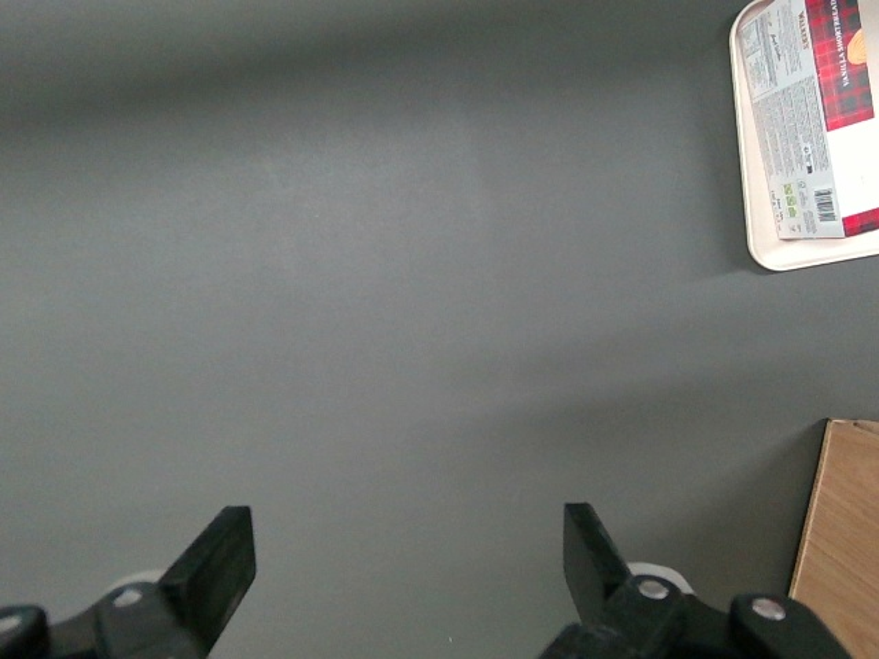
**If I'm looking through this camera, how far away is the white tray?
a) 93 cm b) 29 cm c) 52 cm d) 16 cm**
c

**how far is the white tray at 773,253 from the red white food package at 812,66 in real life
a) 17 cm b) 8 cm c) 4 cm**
a

